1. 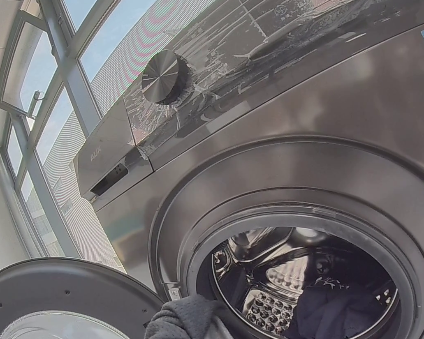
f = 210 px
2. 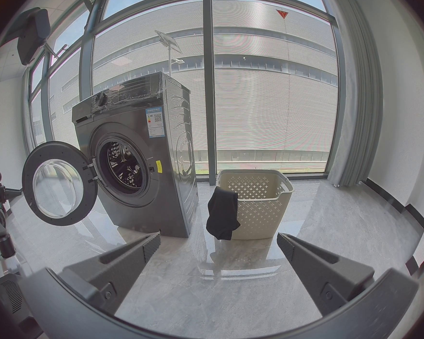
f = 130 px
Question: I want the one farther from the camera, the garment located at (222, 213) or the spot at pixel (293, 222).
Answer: The spot at pixel (293, 222).

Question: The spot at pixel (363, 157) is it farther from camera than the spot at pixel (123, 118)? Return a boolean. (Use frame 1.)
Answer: False

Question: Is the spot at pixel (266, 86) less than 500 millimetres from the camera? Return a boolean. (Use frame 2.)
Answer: False

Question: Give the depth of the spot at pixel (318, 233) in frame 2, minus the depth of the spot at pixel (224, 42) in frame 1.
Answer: 427 millimetres.

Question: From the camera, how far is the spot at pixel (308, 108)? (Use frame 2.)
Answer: 1005 millimetres.

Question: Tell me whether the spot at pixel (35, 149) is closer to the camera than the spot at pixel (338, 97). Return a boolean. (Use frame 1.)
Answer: False

